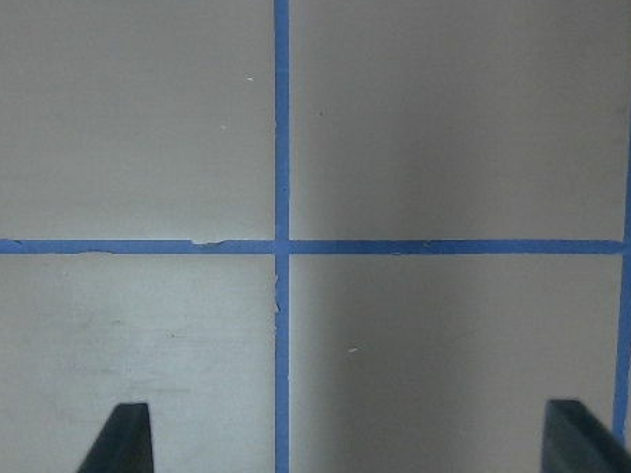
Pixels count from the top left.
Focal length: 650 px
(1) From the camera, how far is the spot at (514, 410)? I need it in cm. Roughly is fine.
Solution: The spot at (514, 410) sits about 47 cm away.
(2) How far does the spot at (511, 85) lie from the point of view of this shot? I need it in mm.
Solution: Depth: 450 mm.
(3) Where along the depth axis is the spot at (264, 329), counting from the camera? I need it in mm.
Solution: Around 467 mm.
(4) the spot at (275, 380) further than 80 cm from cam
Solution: no
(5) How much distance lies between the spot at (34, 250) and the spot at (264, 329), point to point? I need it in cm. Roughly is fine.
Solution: approx 18 cm
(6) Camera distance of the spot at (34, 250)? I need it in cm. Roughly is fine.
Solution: About 47 cm from the camera.
